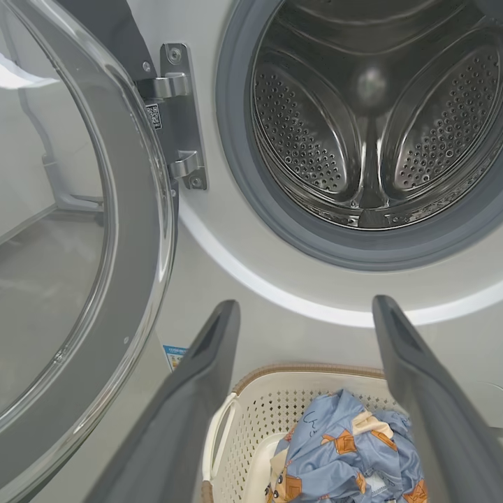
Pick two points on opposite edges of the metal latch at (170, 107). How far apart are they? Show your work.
Real size ≈ 12.7 cm
Endpoints: (162, 44), (181, 179)
Size in pixels = √((181 − 162)² + (179 − 44)²) = 136 px
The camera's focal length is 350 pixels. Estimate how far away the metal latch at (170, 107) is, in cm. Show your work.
Distance = focal length × real size ÷ size in pixels = 350 × 12.7 ÷ 136 = 32.7 cm
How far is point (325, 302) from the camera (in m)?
0.460
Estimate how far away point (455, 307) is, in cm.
42.6
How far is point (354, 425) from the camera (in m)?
0.430
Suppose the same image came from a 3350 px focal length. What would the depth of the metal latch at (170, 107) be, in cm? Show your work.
Distance = focal length × real size ÷ size in pixels = 3350 × 12.7 ÷ 136 = 312.8 cm
